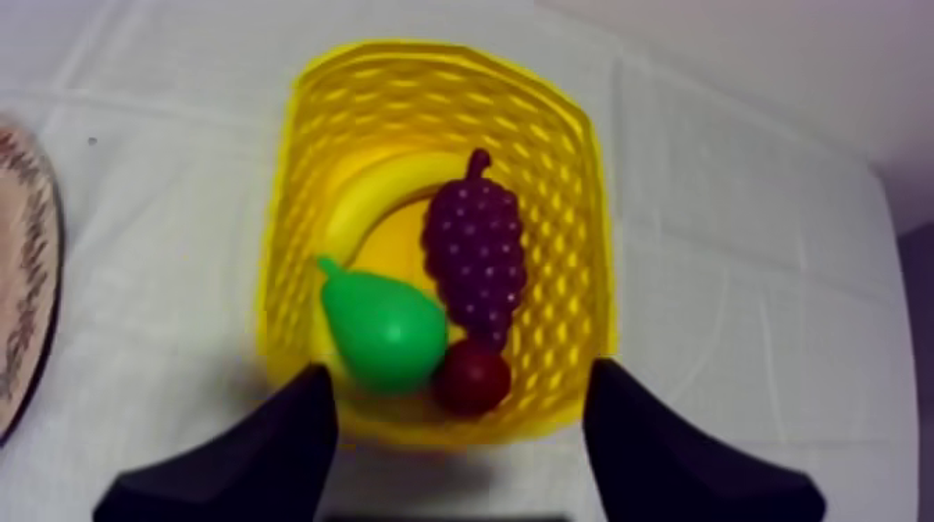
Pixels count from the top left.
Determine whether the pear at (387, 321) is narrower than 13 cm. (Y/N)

Y

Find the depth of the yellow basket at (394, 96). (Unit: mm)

Depth: 320 mm.

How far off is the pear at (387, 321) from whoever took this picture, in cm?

About 25.8 cm from the camera.

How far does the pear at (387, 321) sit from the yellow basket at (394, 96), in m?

Somewhere around 0.145 m.

